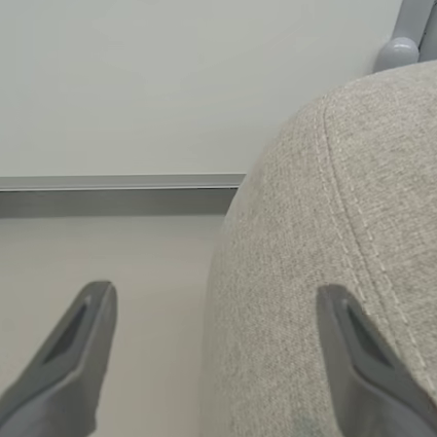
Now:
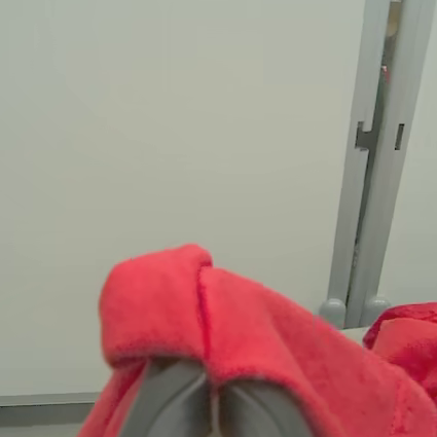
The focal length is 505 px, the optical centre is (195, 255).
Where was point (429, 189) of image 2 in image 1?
out of view
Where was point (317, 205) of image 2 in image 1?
out of view
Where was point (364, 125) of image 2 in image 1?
out of view
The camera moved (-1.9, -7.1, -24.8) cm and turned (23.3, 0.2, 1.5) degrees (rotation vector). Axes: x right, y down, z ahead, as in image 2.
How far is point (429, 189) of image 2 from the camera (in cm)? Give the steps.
In image 1: out of view, so can't triangulate
Depth by eye ≈ 70.1 cm
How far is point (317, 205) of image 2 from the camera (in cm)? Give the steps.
In image 1: out of view, so can't triangulate
Depth by eye ≈ 70.0 cm
